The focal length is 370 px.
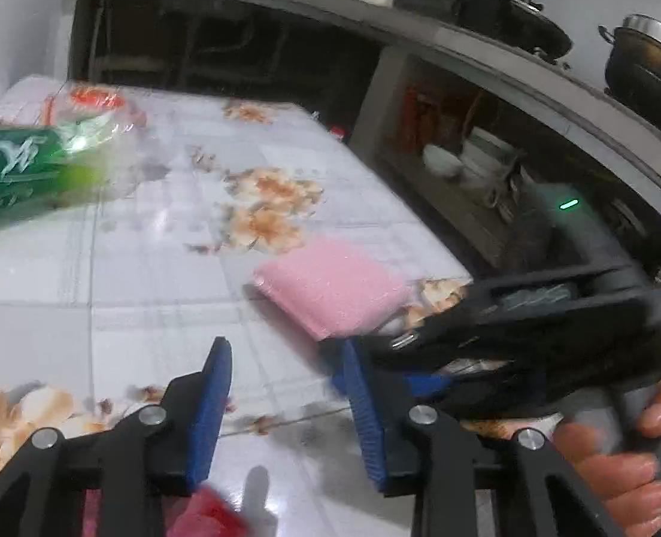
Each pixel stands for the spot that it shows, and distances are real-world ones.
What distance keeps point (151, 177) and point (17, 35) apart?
51.0 cm

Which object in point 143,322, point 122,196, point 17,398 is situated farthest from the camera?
point 122,196

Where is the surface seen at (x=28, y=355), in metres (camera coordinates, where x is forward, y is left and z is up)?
(0.147, 0.163, -0.050)

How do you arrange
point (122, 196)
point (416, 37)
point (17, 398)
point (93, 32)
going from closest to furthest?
point (17, 398), point (122, 196), point (416, 37), point (93, 32)

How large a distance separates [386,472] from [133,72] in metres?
1.59

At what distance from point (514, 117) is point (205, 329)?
4.456 feet

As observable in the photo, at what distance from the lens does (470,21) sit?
93.3 centimetres

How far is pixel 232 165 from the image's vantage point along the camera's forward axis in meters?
0.40

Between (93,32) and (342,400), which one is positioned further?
(93,32)

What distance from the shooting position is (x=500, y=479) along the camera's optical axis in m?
0.07

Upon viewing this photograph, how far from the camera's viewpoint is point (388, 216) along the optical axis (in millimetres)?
430

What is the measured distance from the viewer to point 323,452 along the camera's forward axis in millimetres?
182

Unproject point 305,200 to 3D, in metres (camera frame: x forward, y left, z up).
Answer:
(0.392, 0.026, 0.073)

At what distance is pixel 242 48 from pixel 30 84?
972mm

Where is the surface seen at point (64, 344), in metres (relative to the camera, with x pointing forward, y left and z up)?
(0.165, 0.148, -0.045)

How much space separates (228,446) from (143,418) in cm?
10.5

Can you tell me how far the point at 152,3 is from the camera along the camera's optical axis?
100.0 cm

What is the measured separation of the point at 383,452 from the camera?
7.2 centimetres

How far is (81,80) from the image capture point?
0.99m

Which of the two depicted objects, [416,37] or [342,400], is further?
[416,37]

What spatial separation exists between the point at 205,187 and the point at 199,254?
0.11m

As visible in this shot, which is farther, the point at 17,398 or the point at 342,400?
the point at 342,400

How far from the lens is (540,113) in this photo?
0.63 m
